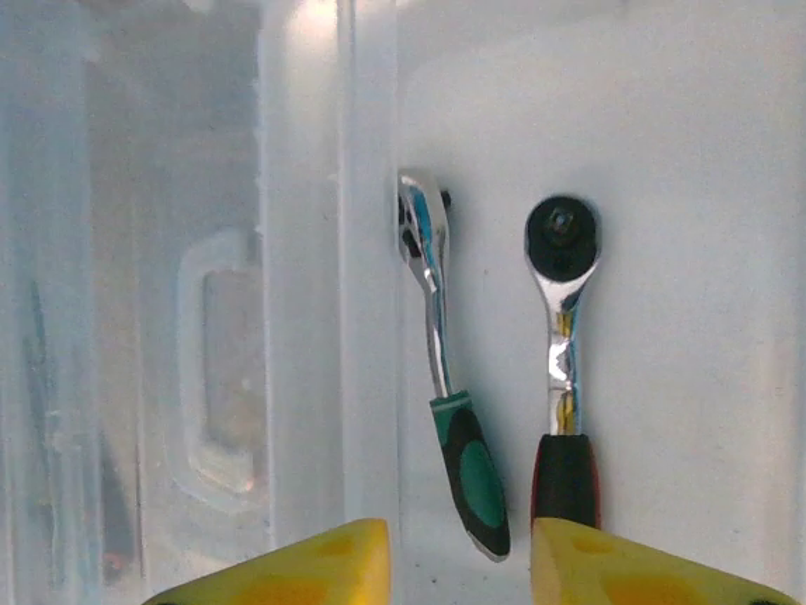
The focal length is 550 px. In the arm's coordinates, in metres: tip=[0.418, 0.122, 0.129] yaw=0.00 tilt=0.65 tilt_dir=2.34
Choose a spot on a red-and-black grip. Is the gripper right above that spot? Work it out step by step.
Red-and-black grip: at (566, 480)
Where the gripper would land: (611, 436)
Offset right in the picture: about -0.011 m
Offset up in the picture: about -0.013 m
Picture right, in the arm's axes = (cos(yaw), sin(yaw)) = (cos(0.00), sin(0.00)) = (1.000, 0.000)
Picture up, in the arm's axes = (-sin(yaw), cos(yaw)) = (0.000, 1.000)
Move = offset right * picture right + offset up * picture up = -0.011 * (1.000, 0.000) + (-0.013) * (0.000, 1.000) = (-0.011, -0.013) m
Target = tip + move = (0.418, 0.122) + (-0.011, -0.013) = (0.407, 0.109) m
Length of the move = sqrt((-0.011)^2 + (-0.013)^2) = 0.017 m
Lined up (within 0.02 m)? 0.017 < 0.02, so yes
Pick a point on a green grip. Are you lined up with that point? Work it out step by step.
Green grip: at (447, 379)
Where the gripper would land: (611, 436)
Offset right in the picture: about -0.062 m
Offset up in the picture: about 0.019 m
Picture right, in the arm's axes = (cos(yaw), sin(yaw)) = (cos(0.00), sin(0.00)) = (1.000, 0.000)
Picture up, in the arm's axes = (-sin(yaw), cos(yaw)) = (0.000, 1.000)
Move = offset right * picture right + offset up * picture up = -0.062 * (1.000, 0.000) + 0.019 * (0.000, 1.000) = (-0.062, 0.019) m
Target = tip + move = (0.418, 0.122) + (-0.062, 0.019) = (0.356, 0.141) m
Length of the move = sqrt((-0.062)^2 + 0.019^2) = 0.065 m
Lined up (within 0.02 m)? 0.065 >= 0.02, so no
